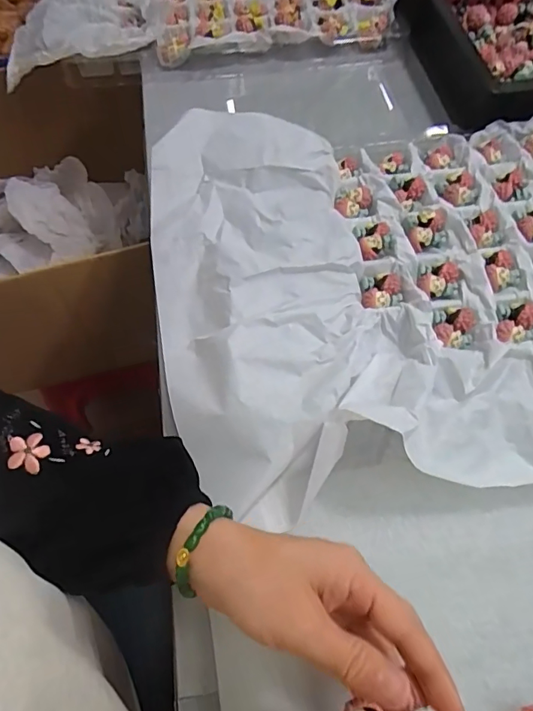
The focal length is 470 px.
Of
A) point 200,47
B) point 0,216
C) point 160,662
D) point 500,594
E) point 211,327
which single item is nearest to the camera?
point 500,594

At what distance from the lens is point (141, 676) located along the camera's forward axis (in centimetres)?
42.3

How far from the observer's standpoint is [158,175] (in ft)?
1.363

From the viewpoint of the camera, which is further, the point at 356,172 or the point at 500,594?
the point at 356,172

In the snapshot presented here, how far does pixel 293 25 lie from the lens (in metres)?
0.569

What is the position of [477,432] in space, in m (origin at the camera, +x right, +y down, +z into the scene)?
(0.138, 0.052, 0.323)

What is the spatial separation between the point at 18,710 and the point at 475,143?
1.783ft

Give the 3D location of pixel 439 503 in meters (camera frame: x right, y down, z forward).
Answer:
(0.115, 0.100, 0.322)

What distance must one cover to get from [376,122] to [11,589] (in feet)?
1.808

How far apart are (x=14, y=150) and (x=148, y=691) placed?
76.7cm

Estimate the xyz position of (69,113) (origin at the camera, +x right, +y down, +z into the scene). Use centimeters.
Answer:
(-27.0, -32.8, 64.2)

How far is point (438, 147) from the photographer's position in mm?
475

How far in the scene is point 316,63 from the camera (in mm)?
576

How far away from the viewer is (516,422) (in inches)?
13.08

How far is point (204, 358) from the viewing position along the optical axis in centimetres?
35.1

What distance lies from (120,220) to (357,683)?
68.6cm

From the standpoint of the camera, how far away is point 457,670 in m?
0.280

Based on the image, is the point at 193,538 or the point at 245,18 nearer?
the point at 193,538

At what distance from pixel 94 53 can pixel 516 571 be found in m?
0.629

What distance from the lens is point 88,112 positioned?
0.632 meters

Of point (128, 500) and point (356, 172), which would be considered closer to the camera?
point (128, 500)

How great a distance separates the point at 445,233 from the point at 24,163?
0.687 metres

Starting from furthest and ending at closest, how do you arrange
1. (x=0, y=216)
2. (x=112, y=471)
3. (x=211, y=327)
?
(x=0, y=216) → (x=211, y=327) → (x=112, y=471)
